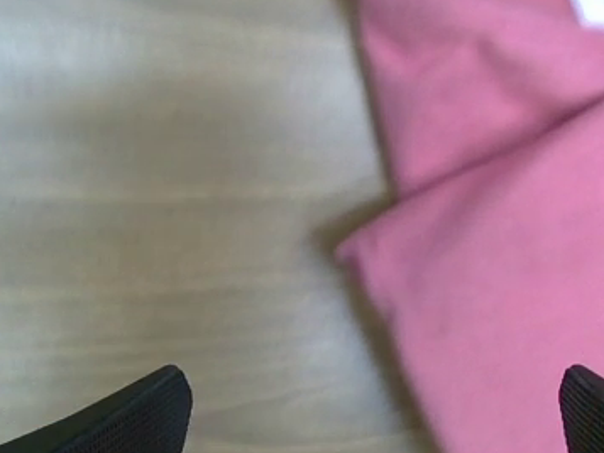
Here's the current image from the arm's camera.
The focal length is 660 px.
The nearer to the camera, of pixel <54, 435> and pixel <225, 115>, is pixel <54, 435>.
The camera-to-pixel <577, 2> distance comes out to 23.8cm.
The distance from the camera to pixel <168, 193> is 22.0cm.
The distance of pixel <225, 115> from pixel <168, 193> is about 3.1cm.
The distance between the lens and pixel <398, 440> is 25.3cm.
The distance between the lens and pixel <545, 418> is 24.2cm.
